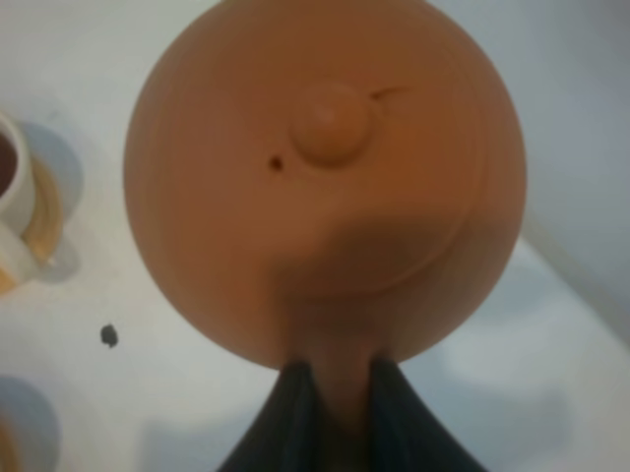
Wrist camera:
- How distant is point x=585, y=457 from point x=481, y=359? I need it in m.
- about 0.070 metres
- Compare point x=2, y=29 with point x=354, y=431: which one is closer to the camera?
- point x=354, y=431
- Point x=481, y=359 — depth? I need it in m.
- about 0.300 metres
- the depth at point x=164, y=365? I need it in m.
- about 0.246 metres
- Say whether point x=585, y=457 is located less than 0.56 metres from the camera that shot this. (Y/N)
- Y
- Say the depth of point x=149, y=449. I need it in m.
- about 0.232 metres
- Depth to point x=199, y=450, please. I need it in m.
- about 0.239 metres
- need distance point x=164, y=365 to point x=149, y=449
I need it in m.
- about 0.032 metres
